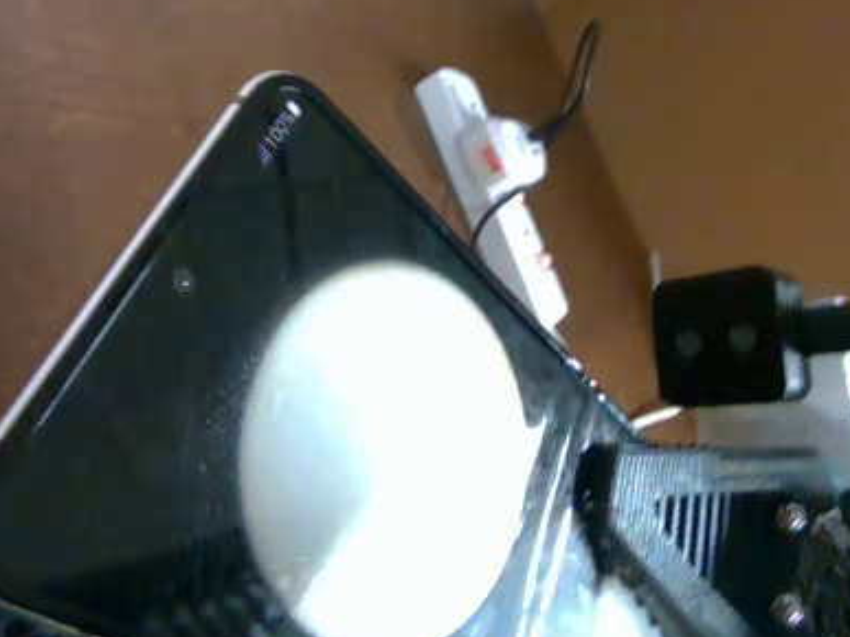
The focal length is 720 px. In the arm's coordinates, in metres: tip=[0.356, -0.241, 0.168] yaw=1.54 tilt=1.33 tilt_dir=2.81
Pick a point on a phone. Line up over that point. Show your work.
Phone: at (99, 543)
Spot straight below the gripper: (399, 569)
Offset right in the image ~ -0.042 m
Offset up in the image ~ -0.009 m (as if seen from straight overhead; perspective puts the point's pixel above the landing spot)
Image right, in the arm's axes = (cos(yaw), sin(yaw)) = (cos(1.54), sin(1.54)) = (0.031, 1.000)
Image up, in the arm's axes = (-sin(yaw), cos(yaw)) = (-1.000, 0.031)
Move = offset right * image right + offset up * image up = -0.042 * (0.031, 1.000) + (-0.009) * (-1.000, 0.031) = (0.008, -0.042) m
Goal = tip + move = (0.356, -0.241) + (0.008, -0.042) = (0.364, -0.283) m
Length of the move = sqrt(0.008**2 + (-0.042)**2) = 0.043 m
Lined up to begin with (within 0.02 m)? 0.043 >= 0.02, so no
